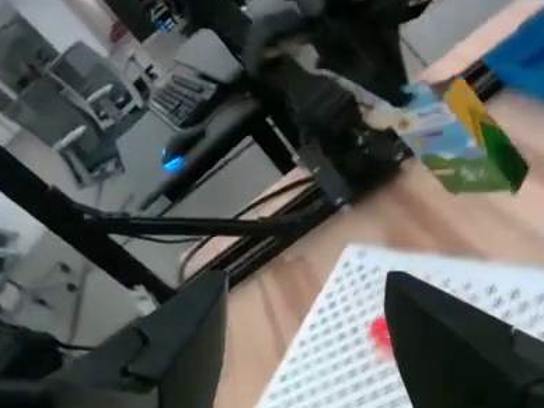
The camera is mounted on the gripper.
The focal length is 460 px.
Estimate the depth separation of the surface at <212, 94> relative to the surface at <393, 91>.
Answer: Approximately 76.3 centimetres.
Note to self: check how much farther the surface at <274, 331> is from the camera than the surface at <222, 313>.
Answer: Just about 51.0 centimetres.
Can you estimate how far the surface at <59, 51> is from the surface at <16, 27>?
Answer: It comes to 30.9 centimetres.
